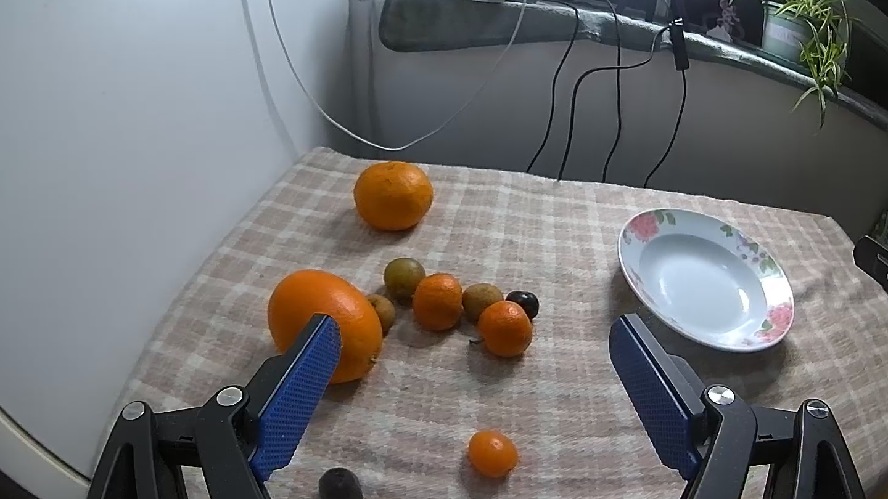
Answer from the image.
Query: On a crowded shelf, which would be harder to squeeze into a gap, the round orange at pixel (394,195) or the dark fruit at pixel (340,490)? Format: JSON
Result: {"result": "the round orange"}
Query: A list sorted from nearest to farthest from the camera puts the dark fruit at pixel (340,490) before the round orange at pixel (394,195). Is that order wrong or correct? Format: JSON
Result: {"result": "correct"}
